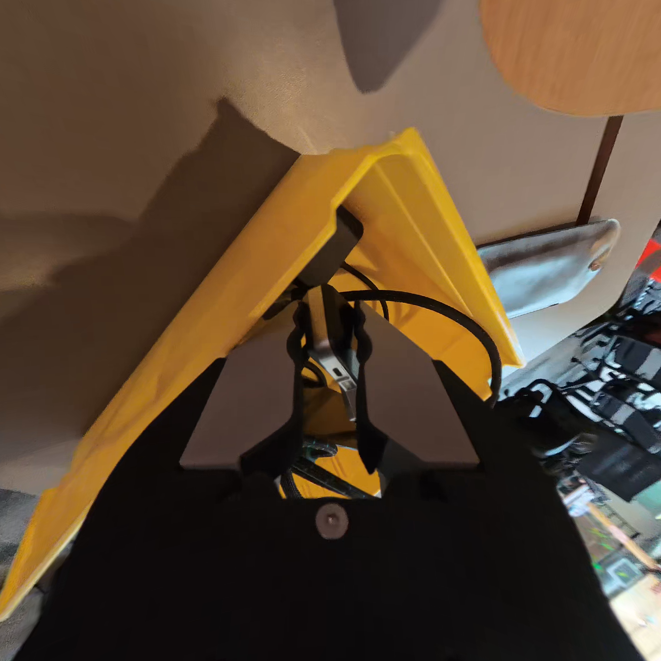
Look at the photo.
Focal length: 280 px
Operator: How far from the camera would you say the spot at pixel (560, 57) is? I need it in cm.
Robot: 9.4 cm
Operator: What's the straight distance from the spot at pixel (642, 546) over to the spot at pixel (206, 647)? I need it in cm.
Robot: 719.3 cm
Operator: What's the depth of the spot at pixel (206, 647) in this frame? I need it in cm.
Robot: 3.7 cm
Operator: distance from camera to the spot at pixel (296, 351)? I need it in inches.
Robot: 4.4 in
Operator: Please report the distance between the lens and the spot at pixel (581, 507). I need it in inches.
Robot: 182.4 in
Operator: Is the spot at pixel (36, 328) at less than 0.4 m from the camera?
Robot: Yes
